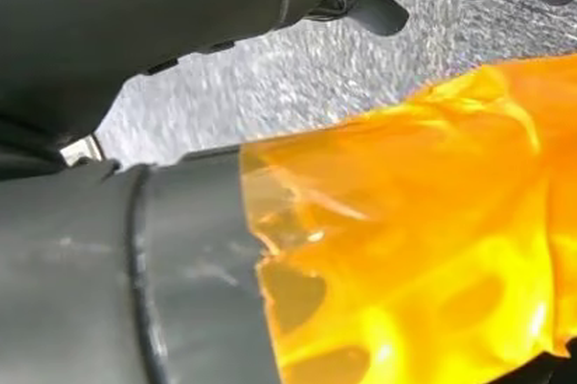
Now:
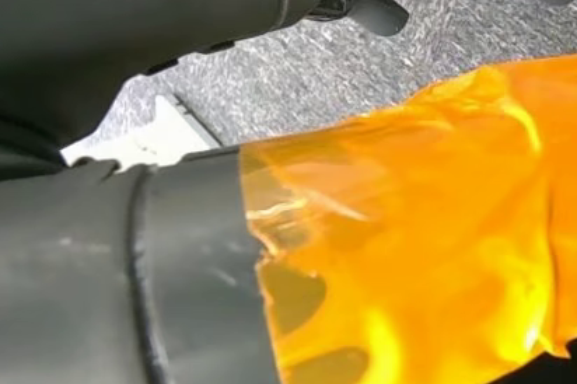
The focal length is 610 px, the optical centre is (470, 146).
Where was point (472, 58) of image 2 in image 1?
hidden
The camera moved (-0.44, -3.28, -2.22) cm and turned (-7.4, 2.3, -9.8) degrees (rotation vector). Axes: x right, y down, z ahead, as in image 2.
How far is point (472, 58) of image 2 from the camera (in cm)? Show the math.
Match in image 1: hidden, so can't triangulate
Depth: about 78.3 cm
